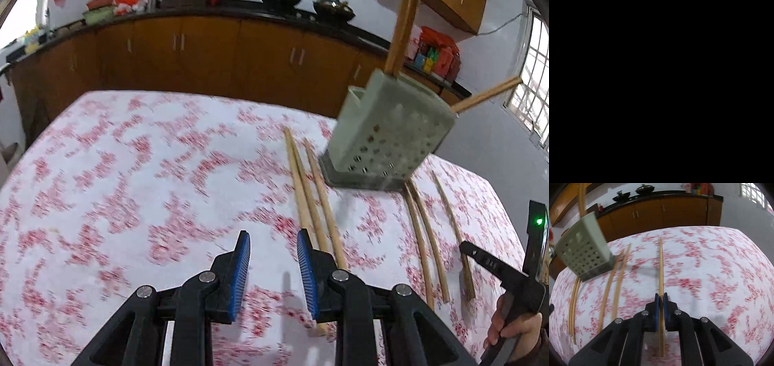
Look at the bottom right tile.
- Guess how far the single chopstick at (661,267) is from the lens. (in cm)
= 17.2
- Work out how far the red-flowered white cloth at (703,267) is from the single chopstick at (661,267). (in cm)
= 8.7
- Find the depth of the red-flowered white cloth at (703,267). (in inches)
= 6.3
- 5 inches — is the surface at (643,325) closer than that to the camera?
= yes
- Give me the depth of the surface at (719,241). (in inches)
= 8.5
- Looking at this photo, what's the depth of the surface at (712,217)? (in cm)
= 111.4
